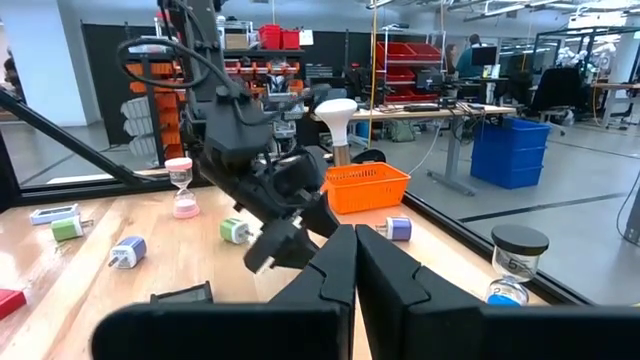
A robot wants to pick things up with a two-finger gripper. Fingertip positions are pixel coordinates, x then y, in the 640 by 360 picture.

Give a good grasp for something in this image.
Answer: [[99, 273], [154, 244]]

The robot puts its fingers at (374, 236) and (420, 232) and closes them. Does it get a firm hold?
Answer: Yes

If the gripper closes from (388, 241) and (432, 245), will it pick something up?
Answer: No

